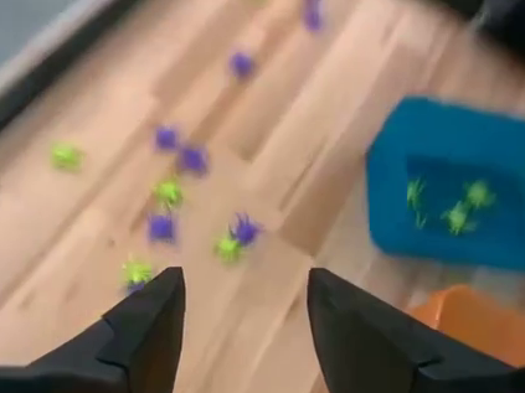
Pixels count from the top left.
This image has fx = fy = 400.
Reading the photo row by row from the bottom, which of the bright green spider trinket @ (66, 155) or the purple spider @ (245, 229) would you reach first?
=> the purple spider
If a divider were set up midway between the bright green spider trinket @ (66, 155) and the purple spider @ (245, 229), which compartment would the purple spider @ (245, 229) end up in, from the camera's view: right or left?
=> right
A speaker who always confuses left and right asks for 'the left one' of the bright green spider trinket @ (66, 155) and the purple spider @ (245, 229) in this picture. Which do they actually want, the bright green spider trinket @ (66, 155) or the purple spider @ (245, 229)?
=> the purple spider
